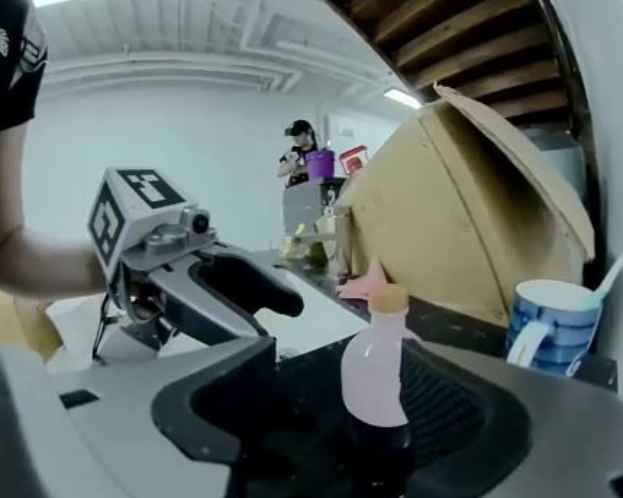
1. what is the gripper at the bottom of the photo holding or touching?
it has a small pale bottle with a tan cap between its jaws.
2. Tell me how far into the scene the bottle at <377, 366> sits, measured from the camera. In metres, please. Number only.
0.15
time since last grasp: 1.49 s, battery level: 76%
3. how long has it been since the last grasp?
it's been 1.49 s since the last grasp.
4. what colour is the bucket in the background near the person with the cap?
purple
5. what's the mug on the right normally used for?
drinking hot drinks
